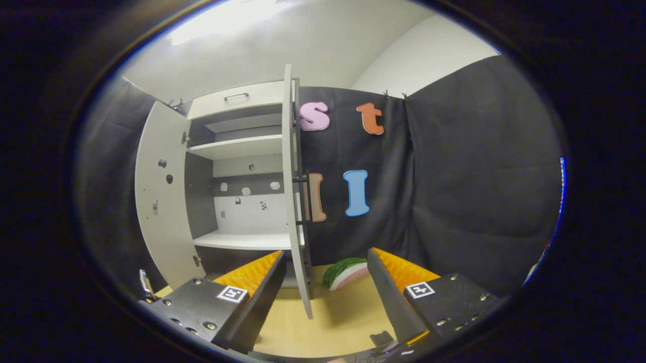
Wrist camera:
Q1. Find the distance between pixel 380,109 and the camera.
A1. 1.058 m.

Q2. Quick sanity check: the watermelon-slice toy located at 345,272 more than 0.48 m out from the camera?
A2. Yes.

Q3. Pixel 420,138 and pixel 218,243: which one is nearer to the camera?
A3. Pixel 218,243.

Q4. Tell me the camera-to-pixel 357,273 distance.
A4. 0.720 m.

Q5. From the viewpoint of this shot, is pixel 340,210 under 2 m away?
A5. Yes.

